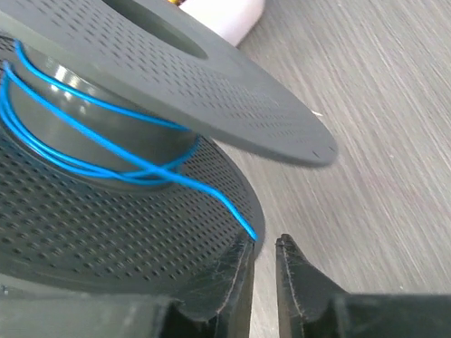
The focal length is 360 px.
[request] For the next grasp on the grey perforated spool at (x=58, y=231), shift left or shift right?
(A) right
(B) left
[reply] (B)
